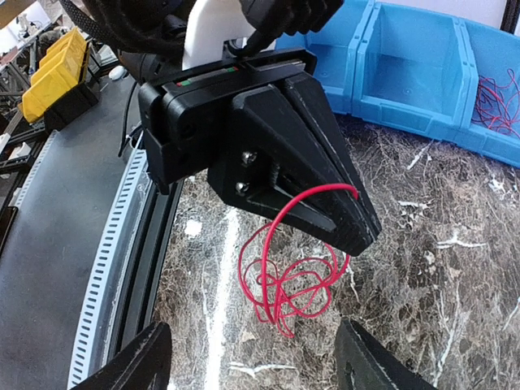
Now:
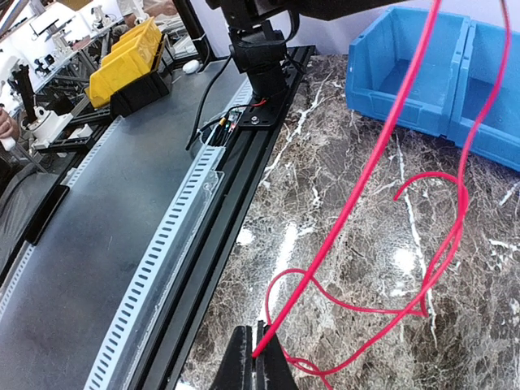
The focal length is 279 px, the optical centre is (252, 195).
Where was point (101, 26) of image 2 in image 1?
[27, 35]
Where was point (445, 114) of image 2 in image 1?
[347, 94]
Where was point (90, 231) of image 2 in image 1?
[44, 245]
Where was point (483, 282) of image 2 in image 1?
[396, 239]
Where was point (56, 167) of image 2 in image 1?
[1, 189]
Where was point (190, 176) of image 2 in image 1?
[125, 180]
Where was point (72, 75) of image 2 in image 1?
[3, 90]
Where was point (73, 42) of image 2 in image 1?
[1, 55]
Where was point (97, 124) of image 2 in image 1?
[34, 141]
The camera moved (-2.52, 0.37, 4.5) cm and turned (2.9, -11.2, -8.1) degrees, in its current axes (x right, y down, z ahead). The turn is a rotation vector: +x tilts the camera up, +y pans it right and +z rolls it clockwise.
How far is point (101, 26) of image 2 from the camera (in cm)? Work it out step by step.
In image 1: (27, 35)
Lens distortion: too large to triangulate
Depth by eye ≈ 265.5 cm
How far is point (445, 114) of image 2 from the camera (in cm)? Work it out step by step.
In image 1: (347, 94)
Lens distortion: too large to triangulate
Depth by eye ≈ 27.0 cm
